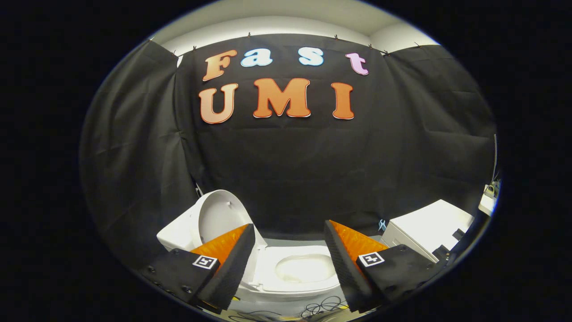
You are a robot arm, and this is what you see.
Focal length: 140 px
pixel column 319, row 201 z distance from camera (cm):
118.2
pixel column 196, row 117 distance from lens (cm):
94.8
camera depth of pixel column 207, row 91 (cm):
87.9
